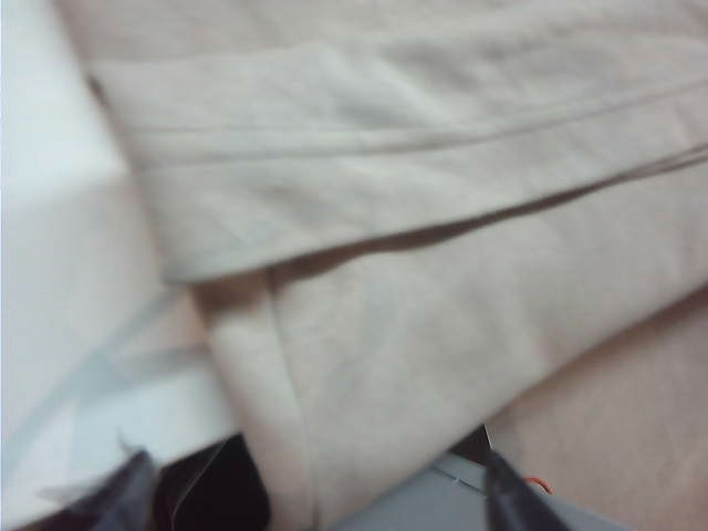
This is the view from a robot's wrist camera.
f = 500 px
the cloth at pixel (x=409, y=212) from gripper fingertips	0.07 m
